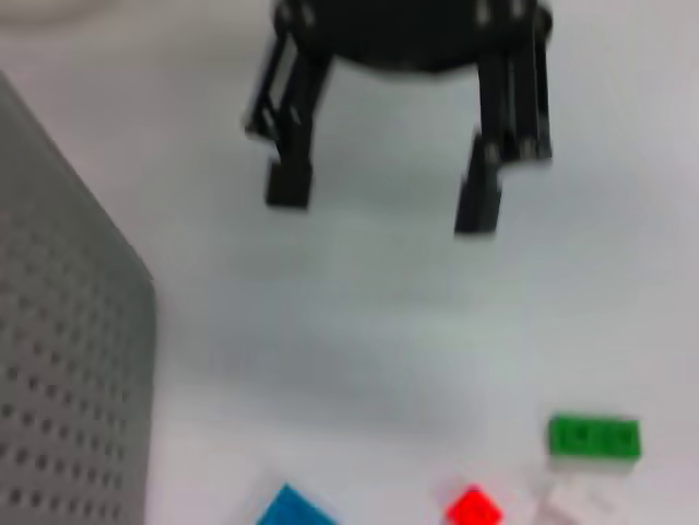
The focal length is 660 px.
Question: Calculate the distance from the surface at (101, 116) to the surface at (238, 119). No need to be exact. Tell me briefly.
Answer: Best guess: 3 in.

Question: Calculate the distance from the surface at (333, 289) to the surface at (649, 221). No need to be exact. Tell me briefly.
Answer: Best guess: 6 in.

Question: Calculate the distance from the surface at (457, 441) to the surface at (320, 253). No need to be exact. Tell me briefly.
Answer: Best guess: 4 in.

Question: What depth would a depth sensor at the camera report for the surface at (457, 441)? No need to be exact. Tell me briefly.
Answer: Somewhere near 11 in.

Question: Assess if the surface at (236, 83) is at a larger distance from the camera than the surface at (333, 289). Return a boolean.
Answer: true

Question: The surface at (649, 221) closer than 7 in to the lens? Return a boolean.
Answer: false

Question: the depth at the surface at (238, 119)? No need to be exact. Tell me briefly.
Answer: Roughly 14 in.

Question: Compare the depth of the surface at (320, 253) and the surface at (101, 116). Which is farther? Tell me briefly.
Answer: The surface at (101, 116), by depth.

